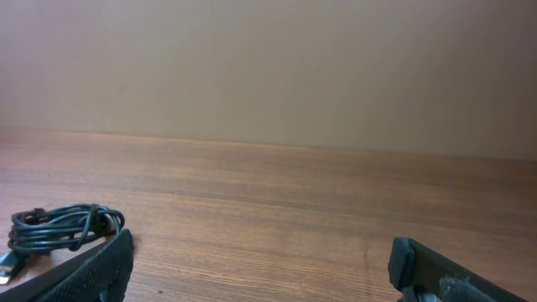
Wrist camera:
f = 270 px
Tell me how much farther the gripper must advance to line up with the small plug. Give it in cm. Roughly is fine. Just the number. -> 15
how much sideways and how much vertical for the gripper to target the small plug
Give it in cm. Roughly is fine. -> 29 to the left, 18 down
